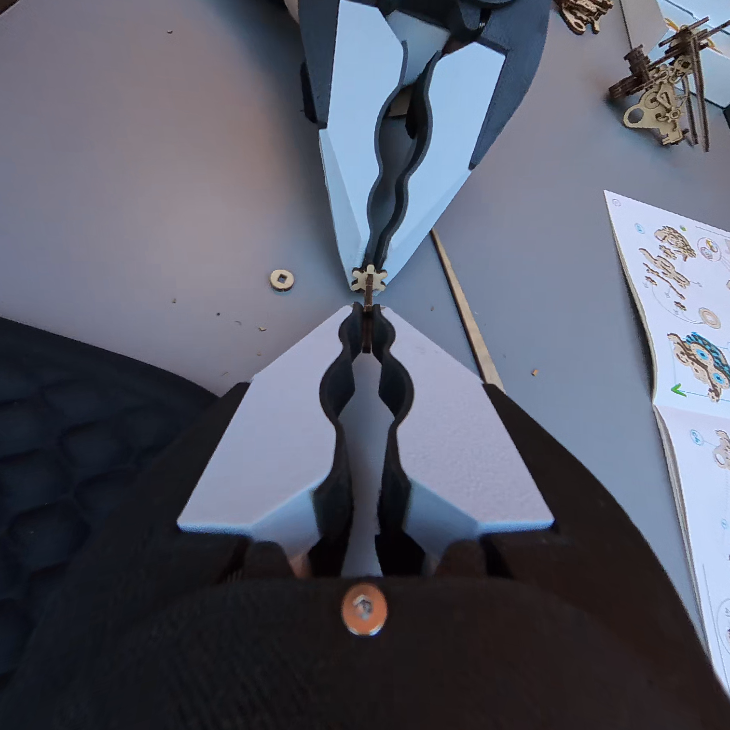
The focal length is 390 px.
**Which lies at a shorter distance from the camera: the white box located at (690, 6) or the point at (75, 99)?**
The point at (75, 99), by the look of it.

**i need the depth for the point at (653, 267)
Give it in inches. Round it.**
Approximately 9in.

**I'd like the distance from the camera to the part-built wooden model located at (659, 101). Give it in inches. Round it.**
Roughly 11in.

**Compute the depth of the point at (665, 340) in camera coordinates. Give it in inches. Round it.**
It's about 8in away.

